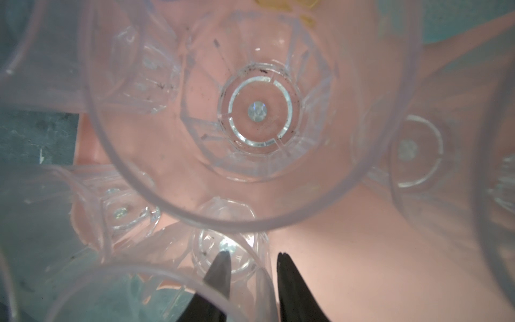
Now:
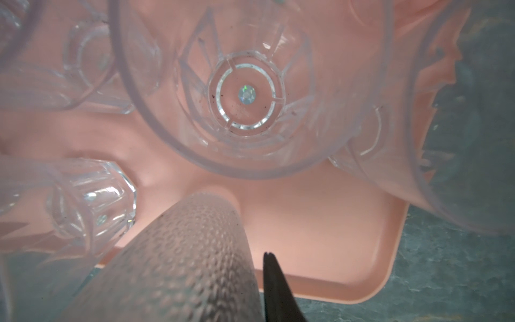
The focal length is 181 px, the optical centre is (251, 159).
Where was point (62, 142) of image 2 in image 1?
[204, 183]
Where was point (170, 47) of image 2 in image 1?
[320, 93]
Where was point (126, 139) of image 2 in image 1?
[263, 184]
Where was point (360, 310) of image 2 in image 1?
out of view
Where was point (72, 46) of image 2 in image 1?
[223, 93]
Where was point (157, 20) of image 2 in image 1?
[308, 65]
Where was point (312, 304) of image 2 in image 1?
out of view
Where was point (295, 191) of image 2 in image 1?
[455, 264]
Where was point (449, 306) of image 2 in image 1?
out of view
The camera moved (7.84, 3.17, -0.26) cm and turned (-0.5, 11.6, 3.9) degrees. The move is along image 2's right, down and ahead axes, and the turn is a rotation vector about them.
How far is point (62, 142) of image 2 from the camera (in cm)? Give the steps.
Match in image 1: (204, 183)
Lens distortion: small
Corrected for the turn = (204, 183) rotated by (0.5, -11.6, -3.9) degrees = (164, 188)
Shift in x = 164 - 62 = 102 px
Pixels from centre = 164 - 251 = -87 px
Depth = (focal length × move right - pixels from centre × move ahead) / shift = (181 × 7.84 - (-87) × (-0.26)) / 102 = (1419.04 - 22.62) / 102 = 1396.42 / 102 = 13.7 cm
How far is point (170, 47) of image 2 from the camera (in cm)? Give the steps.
Match in image 1: (320, 93)
Lens distortion: small, but non-square pixels can throw off triangulation
Estimated depth ≈ 13.4 cm
